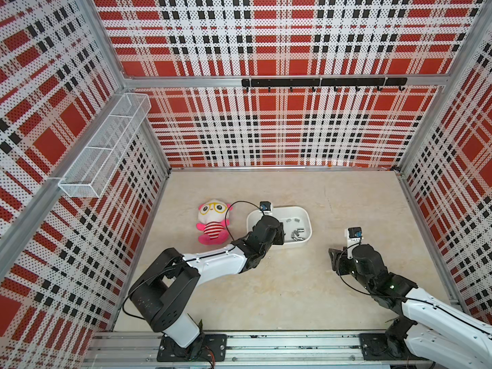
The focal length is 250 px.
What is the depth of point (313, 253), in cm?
94.9
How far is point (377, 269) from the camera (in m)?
0.622
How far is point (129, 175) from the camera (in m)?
0.976
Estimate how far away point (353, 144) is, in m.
1.194
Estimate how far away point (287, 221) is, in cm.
103.8
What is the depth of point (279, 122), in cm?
109.6
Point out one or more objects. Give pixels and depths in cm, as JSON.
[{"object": "white wire mesh basket", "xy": [89, 176], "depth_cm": 69.4}]
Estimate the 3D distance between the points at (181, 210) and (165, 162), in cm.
31.7
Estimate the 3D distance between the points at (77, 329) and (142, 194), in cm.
53.0
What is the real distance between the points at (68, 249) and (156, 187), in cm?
55.7
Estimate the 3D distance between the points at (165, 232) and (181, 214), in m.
0.093
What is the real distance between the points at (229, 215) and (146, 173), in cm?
43.3
